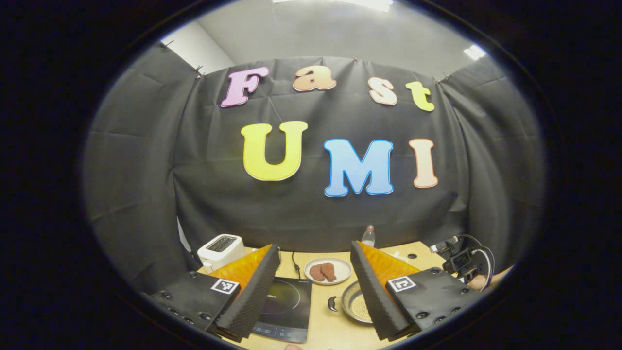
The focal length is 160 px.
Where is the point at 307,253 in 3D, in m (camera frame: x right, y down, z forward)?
(-0.021, 0.477, 0.743)

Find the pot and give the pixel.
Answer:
[354, 303]

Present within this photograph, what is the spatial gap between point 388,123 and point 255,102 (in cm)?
71.2

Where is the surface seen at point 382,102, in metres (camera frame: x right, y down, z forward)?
(0.393, -0.462, 0.698)

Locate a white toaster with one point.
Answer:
(221,249)

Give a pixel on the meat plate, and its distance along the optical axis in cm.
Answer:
(328, 270), 54.8 cm

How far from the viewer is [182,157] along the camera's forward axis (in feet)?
2.39

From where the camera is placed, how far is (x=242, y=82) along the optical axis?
71.3cm

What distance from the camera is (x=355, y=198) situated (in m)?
0.73

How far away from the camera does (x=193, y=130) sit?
2.353ft

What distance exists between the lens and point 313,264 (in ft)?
2.00

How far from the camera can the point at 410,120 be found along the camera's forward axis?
0.68 meters

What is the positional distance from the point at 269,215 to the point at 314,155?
1.346 feet

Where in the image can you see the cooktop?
(284,306)

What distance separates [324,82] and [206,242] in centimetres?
133.9

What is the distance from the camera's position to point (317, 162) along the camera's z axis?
0.72 m

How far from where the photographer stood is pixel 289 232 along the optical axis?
2.518 feet

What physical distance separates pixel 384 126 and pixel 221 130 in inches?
34.50
